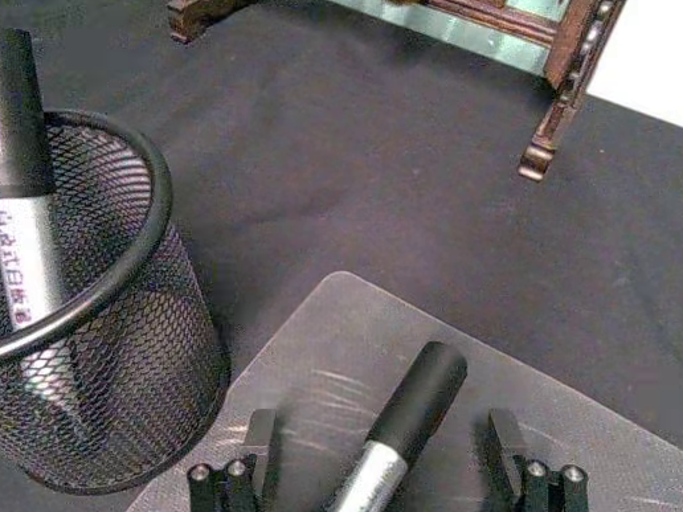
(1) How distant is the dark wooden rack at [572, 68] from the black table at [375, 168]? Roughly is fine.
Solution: 109 millimeters.
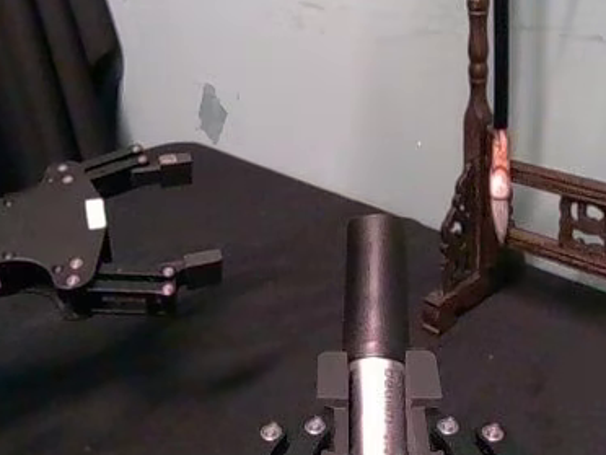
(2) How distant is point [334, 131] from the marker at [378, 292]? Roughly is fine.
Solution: 455 millimeters.
